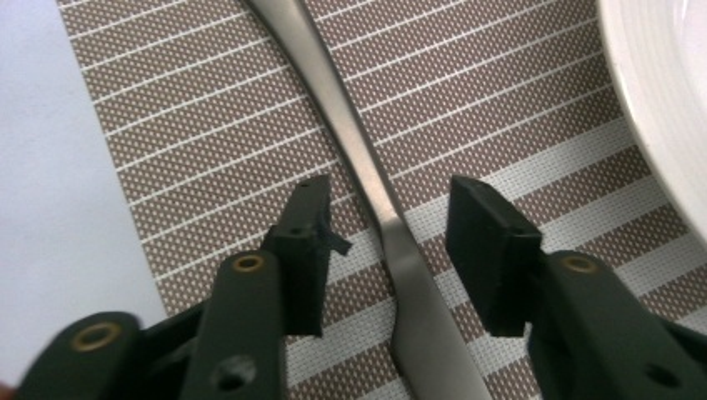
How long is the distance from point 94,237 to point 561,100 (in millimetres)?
165

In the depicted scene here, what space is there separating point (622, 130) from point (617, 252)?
0.143 ft

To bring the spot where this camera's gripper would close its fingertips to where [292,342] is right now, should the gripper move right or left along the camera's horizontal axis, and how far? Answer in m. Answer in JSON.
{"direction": "left", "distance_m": 0.029}

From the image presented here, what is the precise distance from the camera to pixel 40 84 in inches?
4.85

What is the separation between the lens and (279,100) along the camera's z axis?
0.411ft

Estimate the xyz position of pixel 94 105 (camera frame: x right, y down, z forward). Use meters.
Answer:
(-0.089, -0.032, 0.123)

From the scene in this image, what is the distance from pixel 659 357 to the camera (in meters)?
0.044

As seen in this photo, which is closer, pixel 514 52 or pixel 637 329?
pixel 637 329

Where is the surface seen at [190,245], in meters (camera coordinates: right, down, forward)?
(-0.052, 0.015, 0.115)

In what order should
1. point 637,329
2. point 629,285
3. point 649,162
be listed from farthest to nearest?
point 629,285 → point 649,162 → point 637,329

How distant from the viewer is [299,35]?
12.7 centimetres

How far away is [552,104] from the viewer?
129 mm

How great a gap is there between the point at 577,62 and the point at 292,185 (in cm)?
11.3

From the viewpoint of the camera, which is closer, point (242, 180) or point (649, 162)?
point (649, 162)

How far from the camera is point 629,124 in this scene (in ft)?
0.294

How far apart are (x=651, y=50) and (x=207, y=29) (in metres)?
0.138

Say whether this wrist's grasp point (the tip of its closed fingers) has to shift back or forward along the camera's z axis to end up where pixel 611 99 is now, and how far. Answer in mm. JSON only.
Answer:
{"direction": "forward", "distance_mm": 18}

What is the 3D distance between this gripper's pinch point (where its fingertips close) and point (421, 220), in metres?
0.016

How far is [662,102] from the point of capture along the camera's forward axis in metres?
0.094

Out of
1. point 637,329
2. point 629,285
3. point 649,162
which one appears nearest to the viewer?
point 637,329

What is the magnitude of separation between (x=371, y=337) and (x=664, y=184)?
0.088 meters

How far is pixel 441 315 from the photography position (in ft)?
0.369

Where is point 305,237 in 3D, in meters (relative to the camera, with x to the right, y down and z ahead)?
(-0.009, 0.007, 0.071)

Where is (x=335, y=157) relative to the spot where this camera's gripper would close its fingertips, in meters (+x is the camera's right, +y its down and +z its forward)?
(-0.016, -0.016, 0.011)

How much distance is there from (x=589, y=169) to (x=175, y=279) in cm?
14.3

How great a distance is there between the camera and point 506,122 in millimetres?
127

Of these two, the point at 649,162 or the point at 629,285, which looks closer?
the point at 649,162
